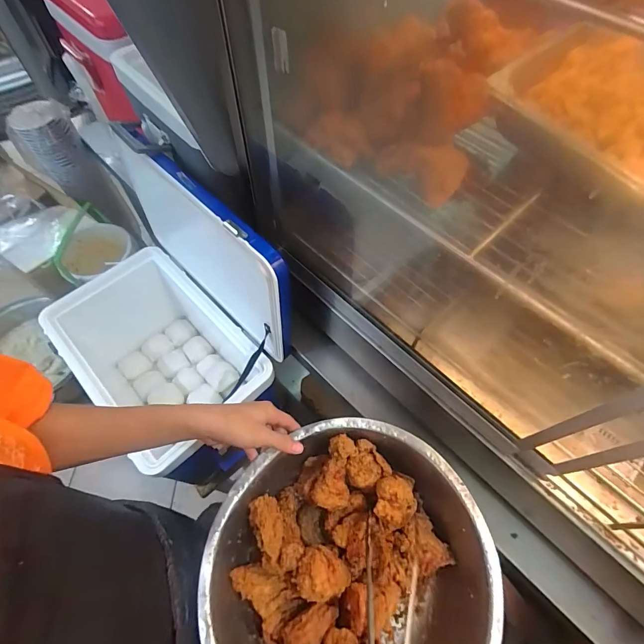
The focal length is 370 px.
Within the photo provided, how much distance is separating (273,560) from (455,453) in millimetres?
374

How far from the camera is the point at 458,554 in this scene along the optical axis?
1.800ft

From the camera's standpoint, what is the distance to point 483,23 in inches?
18.14

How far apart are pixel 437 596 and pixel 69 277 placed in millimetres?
1215

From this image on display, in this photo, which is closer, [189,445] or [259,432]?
[259,432]

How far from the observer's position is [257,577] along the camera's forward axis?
1.677ft

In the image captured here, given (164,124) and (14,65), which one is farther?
(14,65)

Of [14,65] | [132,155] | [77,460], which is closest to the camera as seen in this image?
[77,460]

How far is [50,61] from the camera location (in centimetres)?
161.6

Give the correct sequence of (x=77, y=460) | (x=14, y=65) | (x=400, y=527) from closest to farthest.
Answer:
(x=77, y=460)
(x=400, y=527)
(x=14, y=65)

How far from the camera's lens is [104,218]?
3.504 feet

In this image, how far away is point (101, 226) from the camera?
1068mm

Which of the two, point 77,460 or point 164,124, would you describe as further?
point 164,124

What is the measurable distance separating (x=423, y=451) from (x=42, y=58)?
219.0 centimetres

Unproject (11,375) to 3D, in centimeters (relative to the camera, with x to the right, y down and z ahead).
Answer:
(-31.8, 5.4, 37.5)

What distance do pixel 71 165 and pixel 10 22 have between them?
1100mm

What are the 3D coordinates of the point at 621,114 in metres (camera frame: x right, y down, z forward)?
(0.375, -0.260, 0.458)

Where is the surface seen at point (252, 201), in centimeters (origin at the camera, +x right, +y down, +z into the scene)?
(-12.9, -22.3, 67.9)

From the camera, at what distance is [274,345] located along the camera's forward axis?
736 millimetres

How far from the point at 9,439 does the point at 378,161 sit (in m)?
0.485

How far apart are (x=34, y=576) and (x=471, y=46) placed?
0.715 metres

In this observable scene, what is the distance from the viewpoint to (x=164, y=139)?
24.87 inches

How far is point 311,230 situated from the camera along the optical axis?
0.694 m
